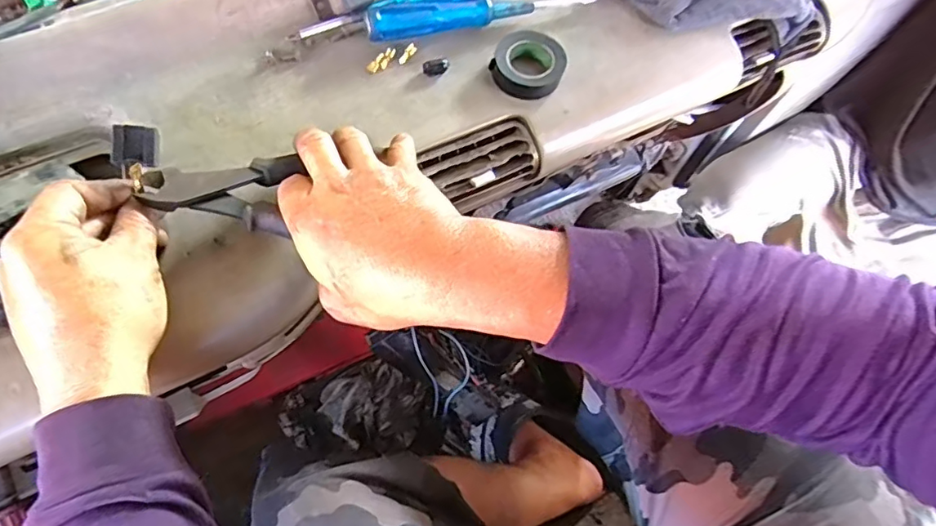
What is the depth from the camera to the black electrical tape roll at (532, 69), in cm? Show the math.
Edges: (488, 65), (566, 65)
True span across the line of sight ≈ 6.3 cm
Apparent span = 566 - 488 = 78 px
Focal length ≈ 560 px
Distance from the camera = focal length * true span / apparent span = 560 * 6.3 / 78 = 45.2 cm
